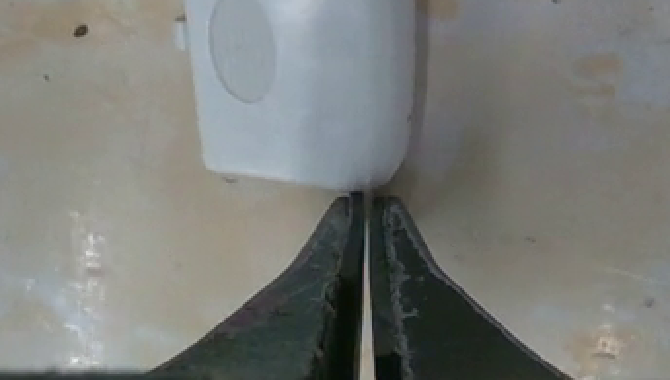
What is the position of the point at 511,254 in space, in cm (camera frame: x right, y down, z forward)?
(3.2, 1.1, 15.2)

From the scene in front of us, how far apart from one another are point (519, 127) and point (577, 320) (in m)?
0.04

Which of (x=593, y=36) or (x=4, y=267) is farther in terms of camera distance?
(x=4, y=267)

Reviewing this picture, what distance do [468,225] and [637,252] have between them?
3.0 cm

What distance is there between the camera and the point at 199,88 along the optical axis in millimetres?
141

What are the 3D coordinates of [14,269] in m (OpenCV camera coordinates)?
(-0.065, 0.016, 0.179)

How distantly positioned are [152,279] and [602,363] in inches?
3.48

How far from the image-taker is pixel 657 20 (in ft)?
0.40

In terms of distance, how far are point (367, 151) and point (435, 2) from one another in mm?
27

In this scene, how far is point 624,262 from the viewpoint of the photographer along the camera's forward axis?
14.8 centimetres

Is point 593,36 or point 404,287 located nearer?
point 404,287

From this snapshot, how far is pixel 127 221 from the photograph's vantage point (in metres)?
0.17

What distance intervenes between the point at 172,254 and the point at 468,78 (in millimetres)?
69

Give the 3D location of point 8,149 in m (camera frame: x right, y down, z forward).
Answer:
(-0.061, -0.008, 0.162)

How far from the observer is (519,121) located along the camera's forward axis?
0.449 feet

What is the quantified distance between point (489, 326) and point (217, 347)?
0.094 feet

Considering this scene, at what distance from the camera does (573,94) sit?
0.434 feet

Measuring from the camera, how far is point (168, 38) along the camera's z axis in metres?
0.14

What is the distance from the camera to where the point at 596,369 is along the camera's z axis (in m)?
0.16

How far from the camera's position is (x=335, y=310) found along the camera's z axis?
0.317 ft

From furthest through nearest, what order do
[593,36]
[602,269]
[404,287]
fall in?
1. [602,269]
2. [593,36]
3. [404,287]

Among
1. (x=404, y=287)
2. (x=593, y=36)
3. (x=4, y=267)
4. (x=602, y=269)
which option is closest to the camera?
(x=404, y=287)

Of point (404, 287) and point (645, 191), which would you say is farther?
point (645, 191)
